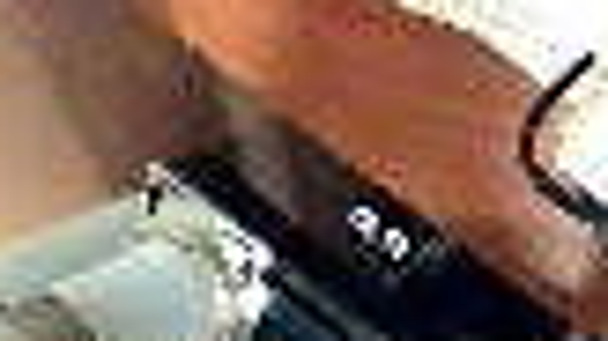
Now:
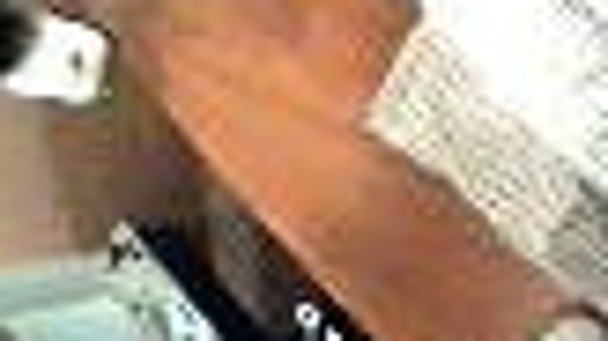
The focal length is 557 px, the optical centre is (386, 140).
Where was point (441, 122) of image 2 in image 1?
out of view
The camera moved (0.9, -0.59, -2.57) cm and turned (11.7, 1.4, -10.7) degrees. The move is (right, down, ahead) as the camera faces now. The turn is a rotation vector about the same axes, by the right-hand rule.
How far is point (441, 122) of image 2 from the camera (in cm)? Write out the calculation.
In image 1: out of view, so can't triangulate
Depth: about 23.7 cm
